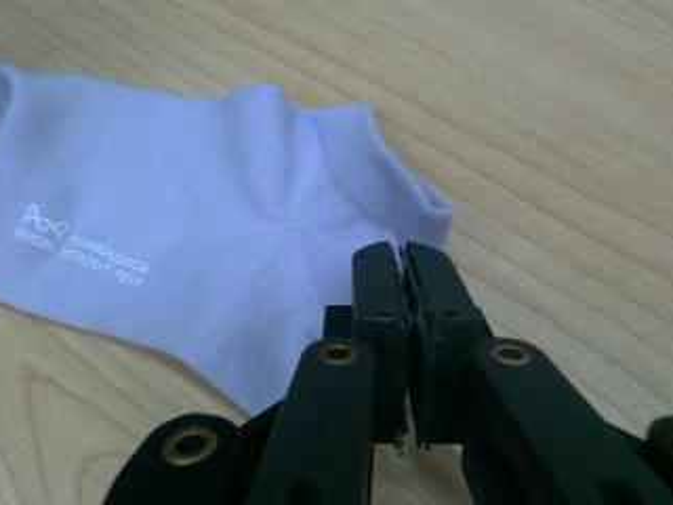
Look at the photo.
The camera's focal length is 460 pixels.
Need to know if the sock @ (x=154, y=221) is further from the camera than point (x=377, y=66). Answer: No
Which is nearer in depth, point (x=577, y=255) or point (x=613, y=32)? Answer: point (x=577, y=255)
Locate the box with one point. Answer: Not in this picture
Estimate the distance from the camera to point (x=226, y=36). In centimeters, please. No need to be exact. Leave out the unit. Answer: 18
